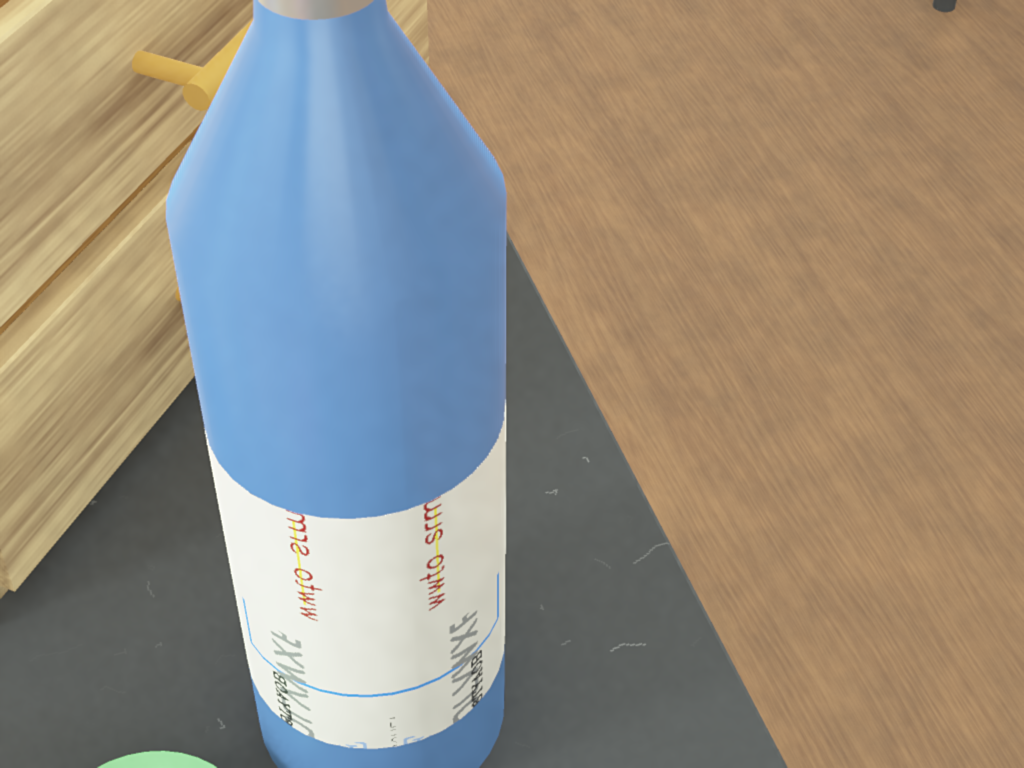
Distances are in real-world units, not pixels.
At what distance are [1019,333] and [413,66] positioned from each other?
1.331 m

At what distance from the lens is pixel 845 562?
141.0 centimetres

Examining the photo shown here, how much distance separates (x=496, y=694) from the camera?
55.9 centimetres

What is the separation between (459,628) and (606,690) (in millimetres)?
110

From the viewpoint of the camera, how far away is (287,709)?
20.82 inches

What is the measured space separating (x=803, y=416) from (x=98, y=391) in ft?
3.316

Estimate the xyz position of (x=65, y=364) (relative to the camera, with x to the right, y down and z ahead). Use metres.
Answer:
(-0.162, -0.007, 0.592)

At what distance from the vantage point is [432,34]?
6.502 ft

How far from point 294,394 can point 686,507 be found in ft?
3.492

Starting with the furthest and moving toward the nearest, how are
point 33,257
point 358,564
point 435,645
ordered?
point 33,257, point 435,645, point 358,564

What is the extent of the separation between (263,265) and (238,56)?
5.0 centimetres

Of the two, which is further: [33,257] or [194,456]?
[194,456]

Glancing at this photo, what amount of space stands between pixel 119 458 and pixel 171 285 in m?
0.072

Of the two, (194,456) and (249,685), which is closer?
(249,685)

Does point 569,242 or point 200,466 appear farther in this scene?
point 569,242

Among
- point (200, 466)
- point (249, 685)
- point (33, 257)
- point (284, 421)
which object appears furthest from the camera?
point (200, 466)

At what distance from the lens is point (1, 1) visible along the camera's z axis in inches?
27.05

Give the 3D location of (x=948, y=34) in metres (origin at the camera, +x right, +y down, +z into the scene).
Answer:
(0.532, -0.426, 1.988)

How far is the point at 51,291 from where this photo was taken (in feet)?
1.917

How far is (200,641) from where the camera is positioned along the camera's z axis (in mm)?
608

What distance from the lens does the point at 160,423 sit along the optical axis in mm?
686

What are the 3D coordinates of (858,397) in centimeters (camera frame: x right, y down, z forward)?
(32.9, 1.3, 155.1)

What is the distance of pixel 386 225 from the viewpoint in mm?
390
